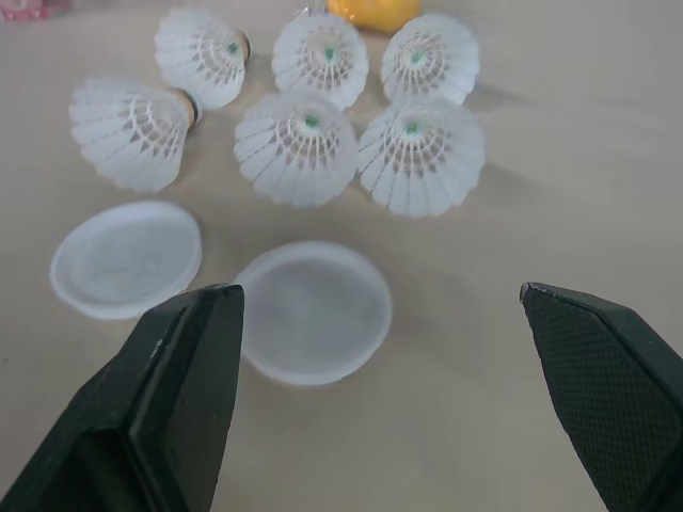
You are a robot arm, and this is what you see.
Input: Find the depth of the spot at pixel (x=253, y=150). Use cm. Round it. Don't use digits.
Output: Twenty-three centimetres.
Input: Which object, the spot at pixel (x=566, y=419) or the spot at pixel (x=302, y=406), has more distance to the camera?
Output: The spot at pixel (x=302, y=406).
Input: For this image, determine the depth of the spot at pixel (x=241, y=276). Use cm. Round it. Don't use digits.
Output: Eighteen centimetres.
